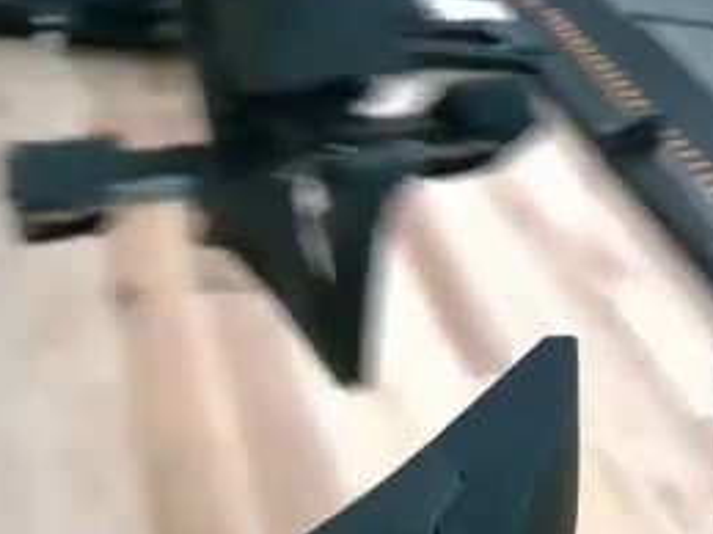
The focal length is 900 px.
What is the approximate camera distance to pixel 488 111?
33.3cm

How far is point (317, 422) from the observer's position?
48.1 centimetres

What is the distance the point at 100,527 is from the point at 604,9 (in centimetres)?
382.1

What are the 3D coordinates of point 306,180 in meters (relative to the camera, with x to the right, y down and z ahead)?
(-0.015, -0.031, 0.325)

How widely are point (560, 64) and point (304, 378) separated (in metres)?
0.509

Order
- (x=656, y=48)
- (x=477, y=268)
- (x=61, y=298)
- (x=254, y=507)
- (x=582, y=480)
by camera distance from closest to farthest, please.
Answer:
1. (x=254, y=507)
2. (x=582, y=480)
3. (x=61, y=298)
4. (x=477, y=268)
5. (x=656, y=48)

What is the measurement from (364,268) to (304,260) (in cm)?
2.0

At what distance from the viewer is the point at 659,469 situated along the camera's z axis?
49.4 cm

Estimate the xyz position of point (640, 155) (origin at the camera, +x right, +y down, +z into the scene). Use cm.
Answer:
(25.4, -10.0, 77.4)

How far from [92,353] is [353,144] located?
9.30 inches

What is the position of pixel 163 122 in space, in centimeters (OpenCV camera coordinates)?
(-13.1, -10.4, 67.9)

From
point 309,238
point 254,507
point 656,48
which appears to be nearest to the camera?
point 309,238

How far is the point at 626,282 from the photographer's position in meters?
0.633

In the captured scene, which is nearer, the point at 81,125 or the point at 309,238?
the point at 309,238

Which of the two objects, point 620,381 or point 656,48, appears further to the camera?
point 656,48

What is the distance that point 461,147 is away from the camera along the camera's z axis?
33.2cm

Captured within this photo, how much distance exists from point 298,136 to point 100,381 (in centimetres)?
22.4

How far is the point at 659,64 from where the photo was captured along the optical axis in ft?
11.197

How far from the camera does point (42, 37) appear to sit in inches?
28.72

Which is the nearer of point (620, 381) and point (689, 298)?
point (620, 381)

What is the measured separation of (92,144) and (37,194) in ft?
0.083

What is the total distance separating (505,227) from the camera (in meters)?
0.664

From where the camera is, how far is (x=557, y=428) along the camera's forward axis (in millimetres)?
80
